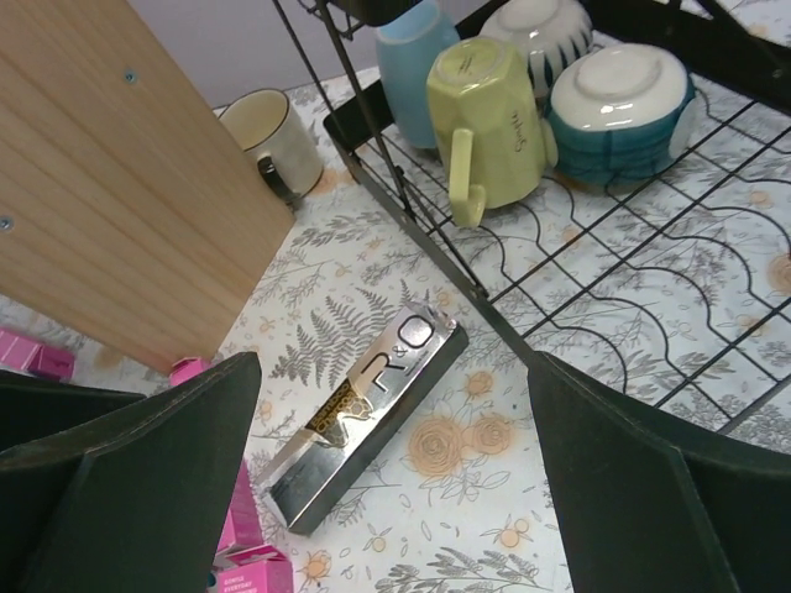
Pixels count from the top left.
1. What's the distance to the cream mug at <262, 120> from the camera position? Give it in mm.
473 mm.
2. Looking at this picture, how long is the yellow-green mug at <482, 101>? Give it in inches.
4.9 in.
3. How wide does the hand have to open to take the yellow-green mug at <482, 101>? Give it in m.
0.074 m.
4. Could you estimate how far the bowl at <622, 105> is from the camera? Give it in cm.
34.2 cm.
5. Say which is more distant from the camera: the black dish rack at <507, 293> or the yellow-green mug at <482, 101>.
The black dish rack.
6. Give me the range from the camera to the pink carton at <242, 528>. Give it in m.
0.344 m.
